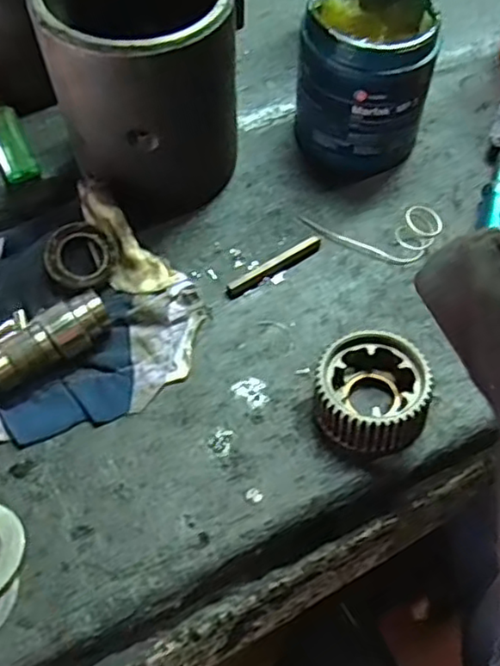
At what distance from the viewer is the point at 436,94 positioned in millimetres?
507

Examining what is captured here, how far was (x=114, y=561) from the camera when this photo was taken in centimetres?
32.7

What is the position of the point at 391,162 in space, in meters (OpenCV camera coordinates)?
(0.103, -0.124, 0.456)

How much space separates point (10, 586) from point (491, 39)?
0.551 m

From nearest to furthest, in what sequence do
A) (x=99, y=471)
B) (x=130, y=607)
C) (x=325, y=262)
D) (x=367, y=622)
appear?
(x=130, y=607), (x=99, y=471), (x=325, y=262), (x=367, y=622)

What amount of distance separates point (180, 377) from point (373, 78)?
0.219 m

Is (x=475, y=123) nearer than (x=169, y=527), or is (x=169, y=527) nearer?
(x=169, y=527)

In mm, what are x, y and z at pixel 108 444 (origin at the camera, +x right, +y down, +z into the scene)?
(-75, 60, 362)

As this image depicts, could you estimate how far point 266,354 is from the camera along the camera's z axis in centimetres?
39.0

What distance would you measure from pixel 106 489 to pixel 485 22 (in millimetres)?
504

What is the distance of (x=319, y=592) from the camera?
1.227ft

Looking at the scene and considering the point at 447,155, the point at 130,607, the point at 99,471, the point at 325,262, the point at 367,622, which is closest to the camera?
the point at 130,607

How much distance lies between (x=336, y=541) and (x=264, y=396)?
0.287 feet

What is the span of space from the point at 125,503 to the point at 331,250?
0.205m

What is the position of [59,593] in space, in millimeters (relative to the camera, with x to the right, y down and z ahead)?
(-88, 121, 320)

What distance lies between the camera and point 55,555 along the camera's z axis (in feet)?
1.086

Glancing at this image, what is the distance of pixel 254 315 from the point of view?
0.406 m

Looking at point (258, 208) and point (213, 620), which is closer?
point (213, 620)

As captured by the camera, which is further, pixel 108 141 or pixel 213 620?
pixel 108 141

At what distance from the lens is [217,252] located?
431 mm

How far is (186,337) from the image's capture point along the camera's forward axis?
39.2 cm

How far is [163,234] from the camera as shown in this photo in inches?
17.17
